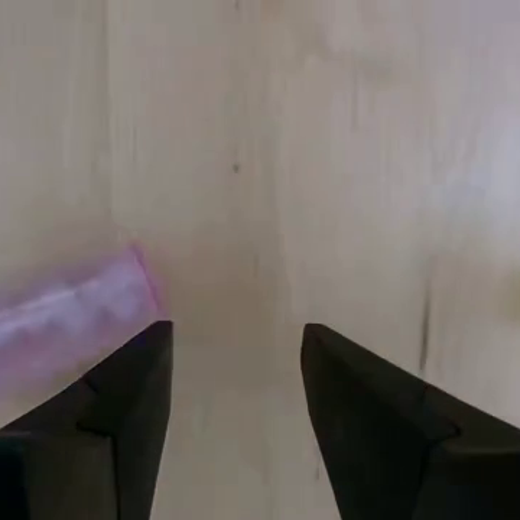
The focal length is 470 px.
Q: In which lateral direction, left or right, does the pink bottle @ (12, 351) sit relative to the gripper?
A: left
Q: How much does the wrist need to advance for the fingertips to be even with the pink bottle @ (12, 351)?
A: 0.008 metres
